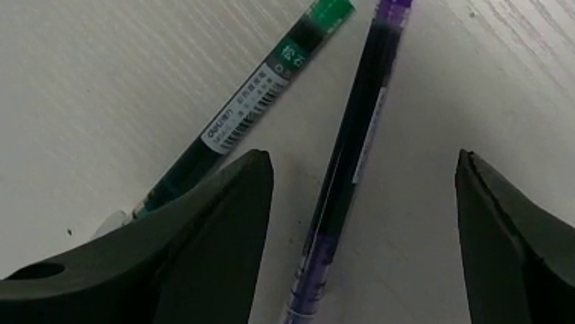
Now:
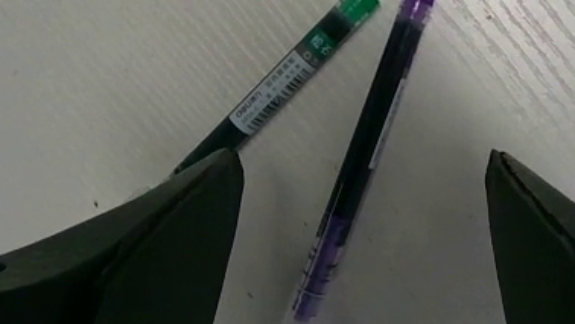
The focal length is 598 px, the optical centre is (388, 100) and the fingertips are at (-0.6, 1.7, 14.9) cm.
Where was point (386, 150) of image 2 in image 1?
[370, 160]
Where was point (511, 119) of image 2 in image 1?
[501, 119]
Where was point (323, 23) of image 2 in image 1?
[293, 33]
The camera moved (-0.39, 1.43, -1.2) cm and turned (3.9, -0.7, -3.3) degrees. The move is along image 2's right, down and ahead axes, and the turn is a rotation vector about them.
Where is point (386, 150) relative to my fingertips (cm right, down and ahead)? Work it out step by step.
In image 1: (370, 160)
Lens distortion: small
Corrected for the turn = (370, 160) rotated by (-3.9, 0.7, 3.3) degrees = (373, 200)
Parallax in y = 200 - 150 = 50 px
Pixels from centre = 200 - 100 = 100 px
Depth = (focal length * move down - pixels from centre * move ahead) / parallax = (598 * 1.43 - 100 * (-1.2)) / 50 = (855.14 - (-120)) / 50 = 975.14 / 50 = 19.5 cm
Right of the camera = (x - centre x) * depth / focal length = (386 - 388) * 19.5 / 598 = -0.1 cm
Down from the camera = (y - centre y) * depth / focal length = (150 - 100) * 19.5 / 598 = 1.6 cm
Offset = (right, down, depth) - fingertips = (-0.1, 1.6, 19.5) - (-0.6, 1.7, 14.9) = (0.5, -0.1, 4.6) cm
Is that point where the fingertips would close? no
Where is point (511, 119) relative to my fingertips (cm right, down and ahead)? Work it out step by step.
In image 1: (501, 119)
Lens distortion: small
Corrected for the turn = (501, 119) rotated by (-3.9, 0.7, 3.3) degrees = (507, 167)
Parallax in y = 167 - 119 = 48 px
Pixels from centre = 167 - 100 = 67 px
Depth = (focal length * move down - pixels from centre * move ahead) / parallax = (598 * 1.43 - 67 * (-1.2)) / 48 = (855.14 - (-80.4)) / 48 = 935.54 / 48 = 19.5 cm
Right of the camera = (x - centre x) * depth / focal length = (511 - 388) * 19.5 / 598 = 4.0 cm
Down from the camera = (y - centre y) * depth / focal length = (119 - 100) * 19.5 / 598 = 0.6 cm
Offset = (right, down, depth) - fingertips = (4.0, 0.6, 19.5) - (-0.6, 1.7, 14.9) = (4.6, -1.1, 4.6) cm
Is that point where the fingertips would close? no
